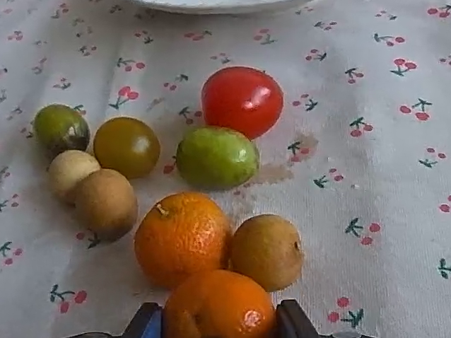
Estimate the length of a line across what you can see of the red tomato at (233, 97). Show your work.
Real span ≈ 3.8 cm
Endpoints: (203, 87), (280, 113)
Span in pixels = sqrt((280 - 203)^2 + (113 - 87)^2) = 81 px
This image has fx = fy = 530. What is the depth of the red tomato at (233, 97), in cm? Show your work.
Distance from the camera = focal length * real span / span in pixels = 530 * 3.8 / 81 = 24.9 cm
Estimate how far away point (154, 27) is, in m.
0.34
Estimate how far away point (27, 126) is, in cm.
28.9
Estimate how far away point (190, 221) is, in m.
0.19
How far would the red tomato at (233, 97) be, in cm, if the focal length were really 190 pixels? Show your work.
Distance from the camera = focal length * real span / span in pixels = 190 * 3.8 / 81 = 8.9 cm
